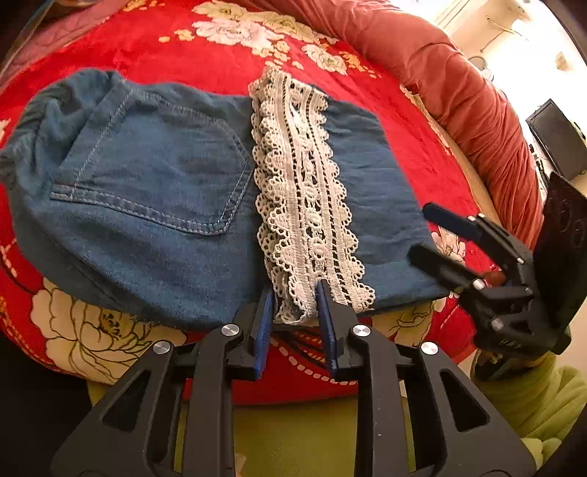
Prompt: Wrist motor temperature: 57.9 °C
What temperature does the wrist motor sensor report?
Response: 57.9 °C

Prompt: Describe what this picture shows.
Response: A black gripper is pinching the end of a cream lace strip that lies over blue denim on a red floral cloth, with another black gripper at the right.

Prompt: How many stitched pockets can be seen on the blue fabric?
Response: One pocket

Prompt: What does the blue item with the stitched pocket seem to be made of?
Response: It seems to be made of denim.

Prompt: What depth would a depth sensor at the camera report for the spot at <227, 358>? Report lengths in m.
Response: approximately 0.066 m

